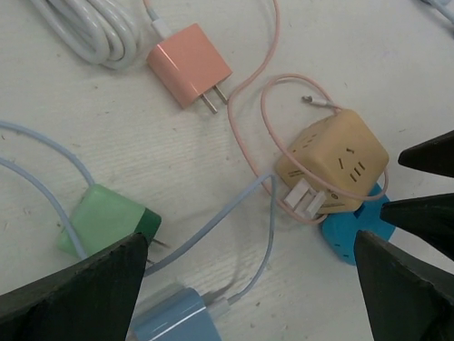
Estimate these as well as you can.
Which way must the pink charger at (x=188, y=64) move to reach the tan socket cube at (x=330, y=161), left or right?
Right
in this photo, which way does the light-blue charger at (x=170, y=338) have to slide to end up at the tan socket cube at (x=330, y=161): right or left?
Right
To line up with the gripper, should the green charger at (x=106, y=220) travel right or left across the picture?
Right
Against the light-blue charger at (x=170, y=338), is the tan socket cube at (x=330, y=161) down or up in the picture?
Up
To get to the pink charger at (x=188, y=64), what vertical direction in the photo does the green charger at (x=106, y=220) need to move in?
Up
